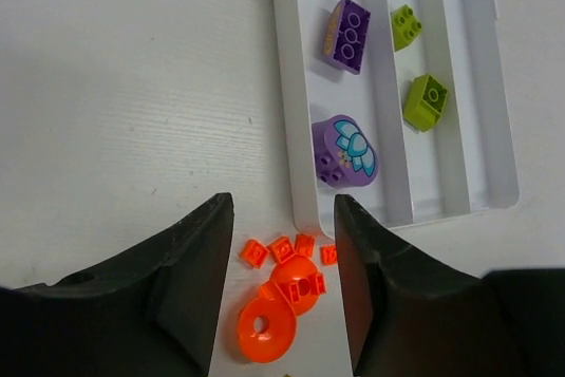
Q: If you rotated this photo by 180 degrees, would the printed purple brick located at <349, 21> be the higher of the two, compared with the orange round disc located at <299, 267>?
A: No
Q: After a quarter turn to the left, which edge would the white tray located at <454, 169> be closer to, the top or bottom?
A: Top
